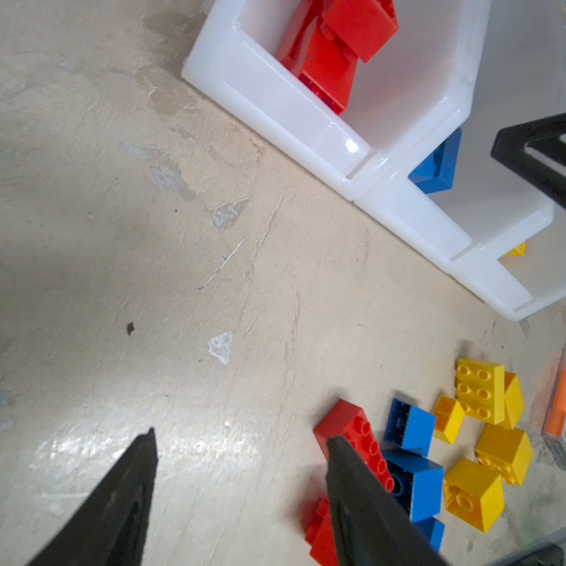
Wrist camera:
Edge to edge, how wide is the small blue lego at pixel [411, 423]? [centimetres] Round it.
around 4 centimetres
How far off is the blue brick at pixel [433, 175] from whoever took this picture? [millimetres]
around 227 millimetres
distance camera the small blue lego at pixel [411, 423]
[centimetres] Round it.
around 25 centimetres
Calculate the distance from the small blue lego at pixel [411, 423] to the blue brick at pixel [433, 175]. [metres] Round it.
around 0.18 metres
